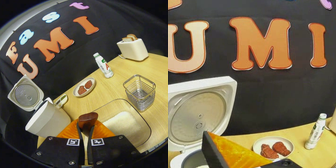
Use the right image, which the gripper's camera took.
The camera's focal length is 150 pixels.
Question: Not the pixel distance, the real one: how far is point column 208, row 114 from point column 177, row 164? A rough figure will do.
Answer: Around 18 cm, point to point.

Question: Not the pixel distance, the real one: how far is point column 191, row 153 from point column 241, row 29? A rough figure will do.
Answer: Around 68 cm, point to point.

Question: Not the pixel distance, the real one: how far is point column 247, row 99 from point column 169, row 53? A rough figure will do.
Answer: Around 51 cm, point to point.

